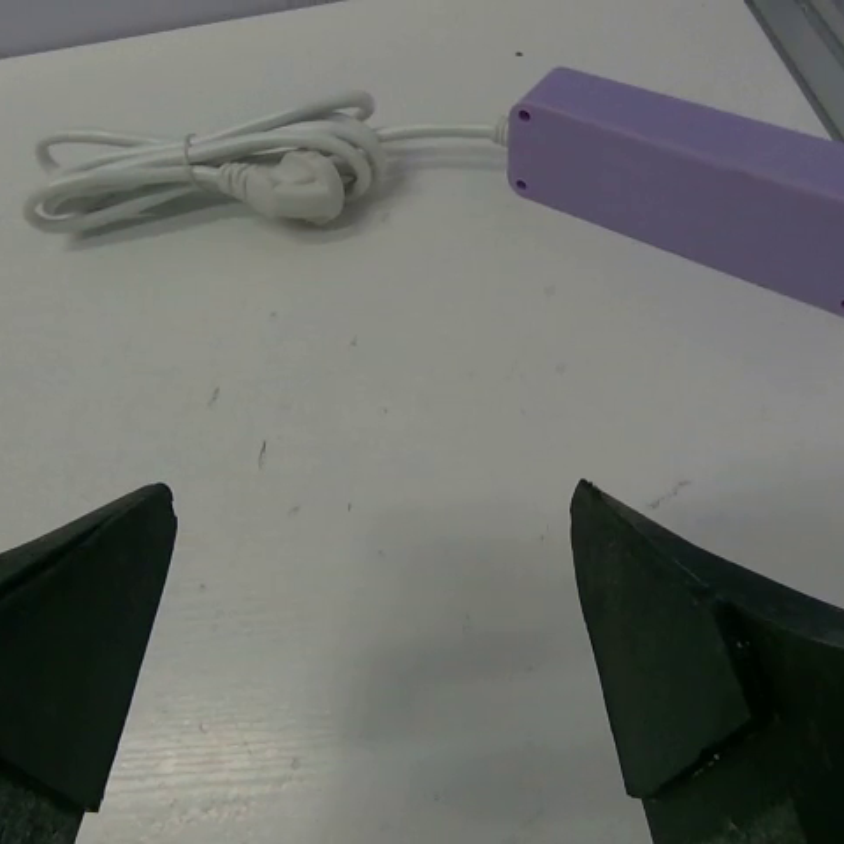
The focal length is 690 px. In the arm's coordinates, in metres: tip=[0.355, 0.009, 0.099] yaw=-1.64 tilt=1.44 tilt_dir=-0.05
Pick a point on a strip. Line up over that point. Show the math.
Strip: at (713, 185)
Going straight down, the gripper lands at: (419, 627)
Offset right in the image ≈ 0.119 m
Offset up in the image ≈ 0.152 m
Image right, in the arm's axes = (cos(yaw), sin(yaw)) = (cos(-1.64), sin(-1.64)) = (-0.069, -0.998)
Image up, in the arm's axes = (-sin(yaw), cos(yaw)) = (0.998, -0.069)
Move = offset right × image right + offset up × image up = 0.119 × (-0.069, -0.998) + 0.152 × (0.998, -0.069) = (0.143, -0.129) m
Goal = tip + move = (0.355, 0.009) + (0.143, -0.129) = (0.498, -0.120) m
Length of the move = √(0.143² + (-0.129)²) = 0.193 m
Lined up before the move (within 0.02 m)? 0.193 ≥ 0.02, so no
